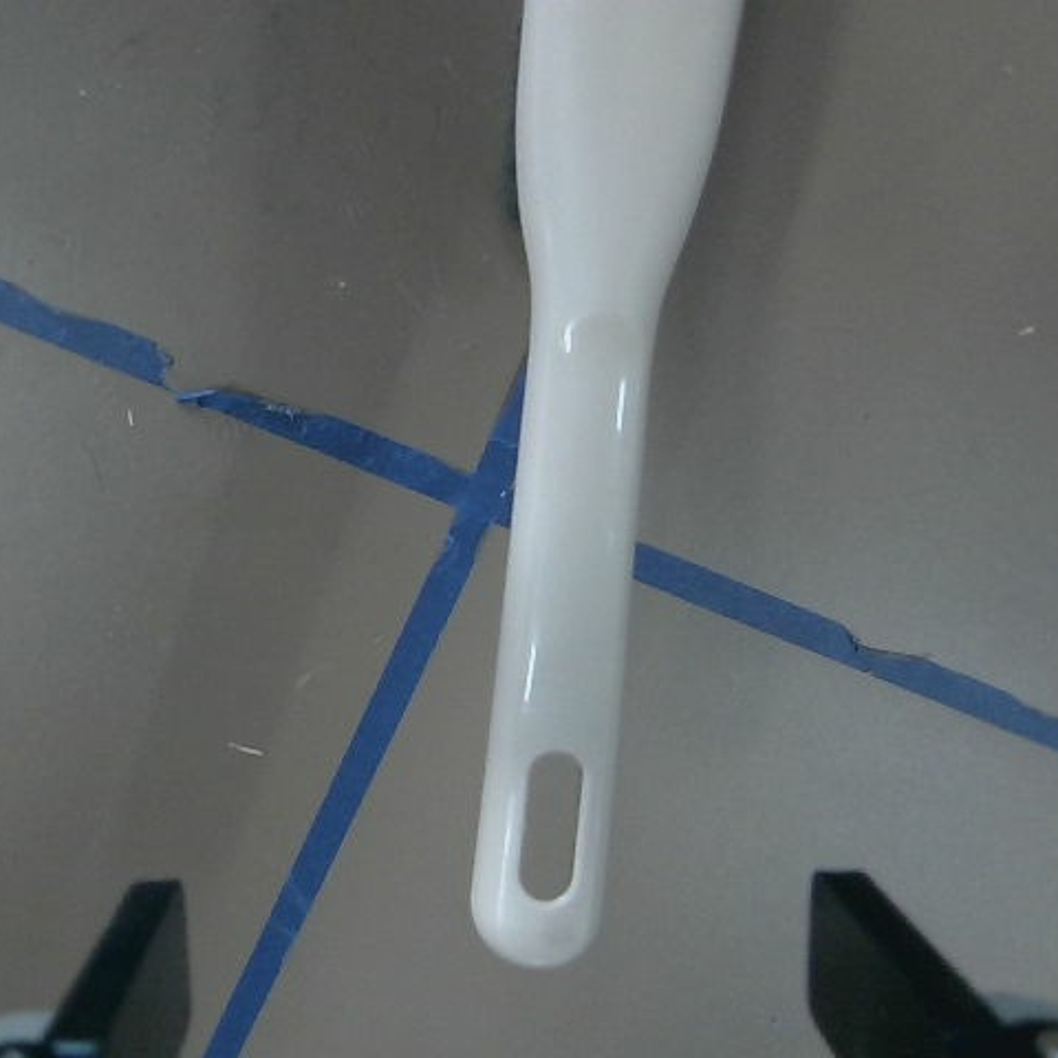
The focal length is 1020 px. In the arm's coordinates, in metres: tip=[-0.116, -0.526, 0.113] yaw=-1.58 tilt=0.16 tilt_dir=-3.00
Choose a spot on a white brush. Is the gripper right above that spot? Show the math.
White brush: at (624, 78)
Going straight down, the gripper lands at: (453, 646)
Error right in the image ≈ 0.029 m
Error up in the image ≈ 0.129 m
Image right, in the arm's axes = (cos(yaw), sin(yaw)) = (cos(-1.58), sin(-1.58)) = (-0.009, -1.000)
Image up, in the arm's axes = (-sin(yaw), cos(yaw)) = (1.000, -0.009)
Move = error right * image right + error up * image up = 0.029 * (-0.009, -1.000) + 0.129 * (1.000, -0.009) = (0.129, -0.030) m
Target = tip + move = (-0.116, -0.526) + (0.129, -0.030) = (0.013, -0.556) m
Length of the move = sqrt(0.129^2 + (-0.030)^2) = 0.132 m
Lined up (within 0.02 m)? 0.132 >= 0.02, so no
